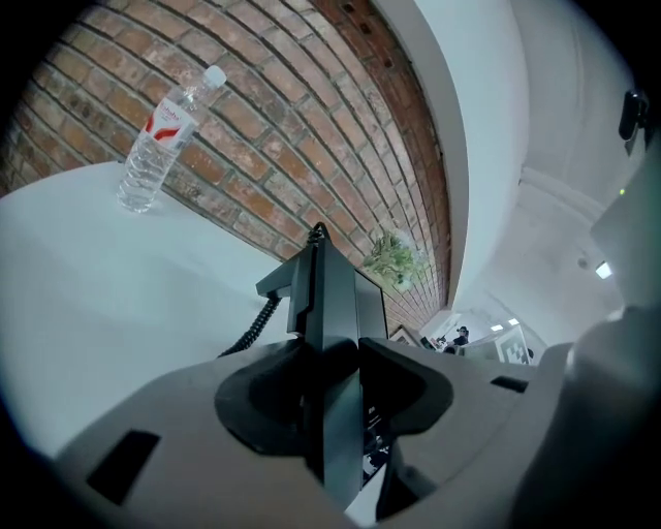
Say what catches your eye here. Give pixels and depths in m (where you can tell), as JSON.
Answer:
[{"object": "telephone", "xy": [328, 294], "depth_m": 0.108}, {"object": "coiled cord", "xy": [250, 330]}]

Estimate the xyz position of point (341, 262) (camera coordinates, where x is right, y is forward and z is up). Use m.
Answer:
(0.008, 0.126, 0.000)

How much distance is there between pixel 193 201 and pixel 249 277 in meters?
0.218

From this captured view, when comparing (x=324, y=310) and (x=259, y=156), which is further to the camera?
(x=259, y=156)

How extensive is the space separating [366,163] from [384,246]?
0.247 m

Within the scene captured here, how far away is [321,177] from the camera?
1.226 feet

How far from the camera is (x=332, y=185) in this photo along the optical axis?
40.0 centimetres

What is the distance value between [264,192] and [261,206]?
0.109 ft

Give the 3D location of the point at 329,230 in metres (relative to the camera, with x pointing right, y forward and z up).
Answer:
(-0.004, 0.477, 0.099)

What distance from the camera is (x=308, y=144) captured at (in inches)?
12.34

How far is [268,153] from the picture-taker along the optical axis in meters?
0.289

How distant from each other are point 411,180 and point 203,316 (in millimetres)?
689

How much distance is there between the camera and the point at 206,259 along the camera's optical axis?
218mm

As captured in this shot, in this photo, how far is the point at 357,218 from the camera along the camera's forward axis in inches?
19.69

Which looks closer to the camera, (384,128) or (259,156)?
(259,156)

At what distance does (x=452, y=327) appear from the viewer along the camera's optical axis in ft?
9.606

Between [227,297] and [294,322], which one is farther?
[227,297]

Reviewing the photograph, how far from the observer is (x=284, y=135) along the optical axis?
0.282m
